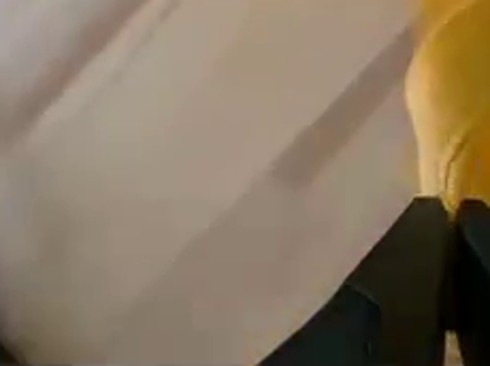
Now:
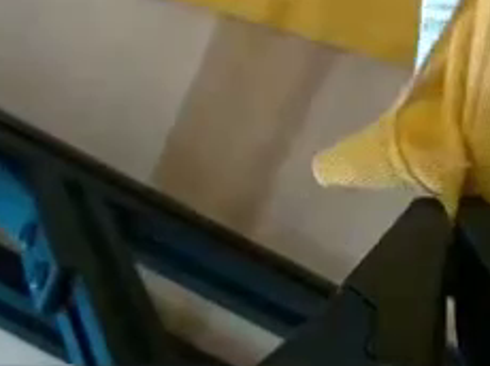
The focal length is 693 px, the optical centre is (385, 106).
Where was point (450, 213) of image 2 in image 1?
on the gripper
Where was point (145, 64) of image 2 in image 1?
out of view
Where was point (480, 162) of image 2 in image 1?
moved
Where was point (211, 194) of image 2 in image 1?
out of view
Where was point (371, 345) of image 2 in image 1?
on the gripper
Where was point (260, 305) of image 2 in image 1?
out of view
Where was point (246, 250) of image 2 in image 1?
out of view
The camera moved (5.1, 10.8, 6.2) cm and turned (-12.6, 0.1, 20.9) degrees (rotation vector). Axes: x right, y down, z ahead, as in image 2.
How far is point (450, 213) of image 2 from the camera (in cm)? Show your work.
Same point in image 1: it moves with the camera, so can't triangulate
Depth ≈ 9.9 cm
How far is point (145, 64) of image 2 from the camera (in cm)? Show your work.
Same point in image 1: out of view, so can't triangulate
Depth ≈ 27.3 cm
